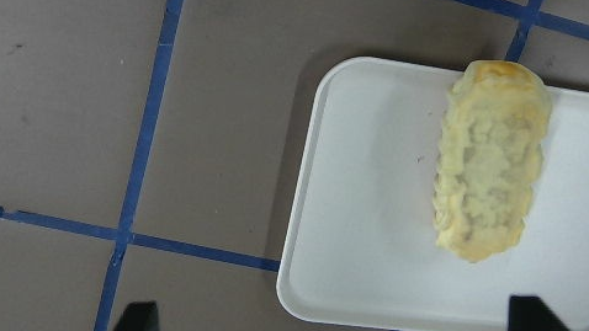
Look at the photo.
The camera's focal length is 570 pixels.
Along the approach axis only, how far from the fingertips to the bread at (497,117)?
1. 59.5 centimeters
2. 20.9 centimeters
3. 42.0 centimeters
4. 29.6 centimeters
2. 20.9 centimeters

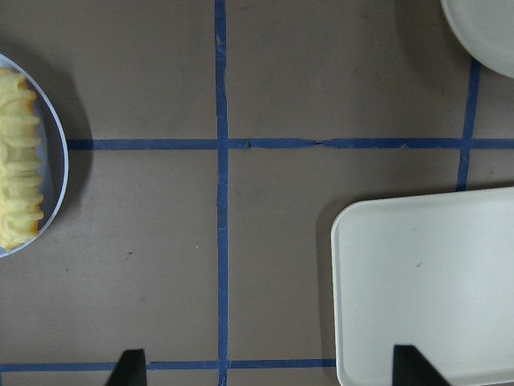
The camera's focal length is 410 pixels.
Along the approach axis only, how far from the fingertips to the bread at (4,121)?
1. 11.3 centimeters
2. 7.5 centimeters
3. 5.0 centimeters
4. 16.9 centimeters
4. 16.9 centimeters

